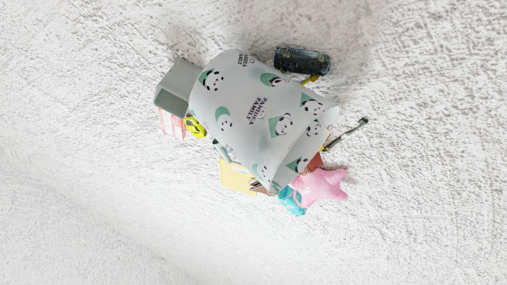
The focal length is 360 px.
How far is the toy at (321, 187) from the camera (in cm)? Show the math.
Edge pixels: (288, 185), (347, 173)
Physical size ≈ 18.0 cm
Size in the image = √((347 - 288)² + (185 - 173)²) = 60 px
Depth = focal length × physical size / size in the image = 360 × 18.0 / 60 = 108.0 cm
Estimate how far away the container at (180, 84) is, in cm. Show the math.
Edge pixels: (185, 60), (167, 111)
Physical size ≈ 13.9 cm
Size in the image = √((185 - 167)² + (111 - 60)²) = 54 px
Depth = focal length × physical size / size in the image = 360 × 13.9 / 54 = 92.7 cm
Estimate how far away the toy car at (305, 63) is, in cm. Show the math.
Edge pixels: (273, 57), (330, 65)
Physical size ≈ 11.9 cm
Size in the image = √((330 - 273)² + (65 - 57)²) = 58 px
Depth = focal length × physical size / size in the image = 360 × 11.9 / 58 = 73.9 cm
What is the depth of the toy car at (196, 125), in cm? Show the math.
Edge pixels: (184, 117), (204, 137)
Physical size ≈ 9.0 cm
Size in the image = √((204 - 184)² + (137 - 117)²) = 28 px
Depth = focal length × physical size / size in the image = 360 × 9.0 / 28 = 115.7 cm
